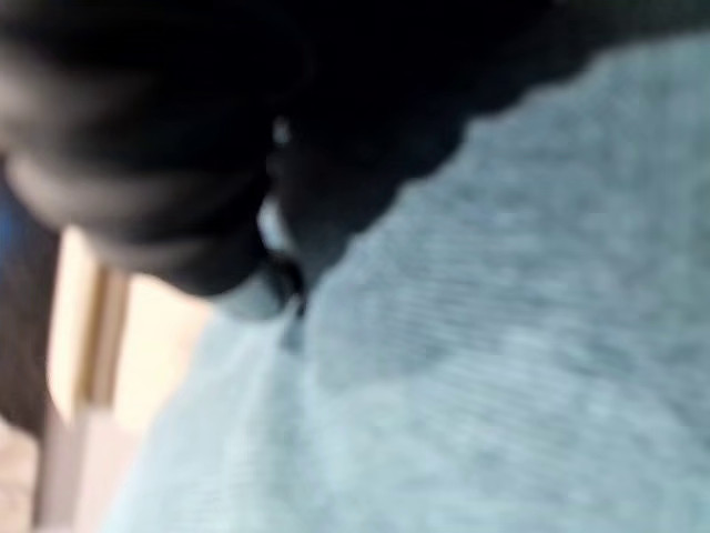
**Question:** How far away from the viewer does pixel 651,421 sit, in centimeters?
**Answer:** 6.3 cm

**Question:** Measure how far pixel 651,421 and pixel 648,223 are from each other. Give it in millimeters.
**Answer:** 39 mm

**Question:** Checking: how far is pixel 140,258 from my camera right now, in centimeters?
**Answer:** 6.5 cm

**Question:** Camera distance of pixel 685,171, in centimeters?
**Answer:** 7.1 cm

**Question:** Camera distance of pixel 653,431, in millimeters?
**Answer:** 62 mm

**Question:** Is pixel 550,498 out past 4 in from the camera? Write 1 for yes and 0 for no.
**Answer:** 0

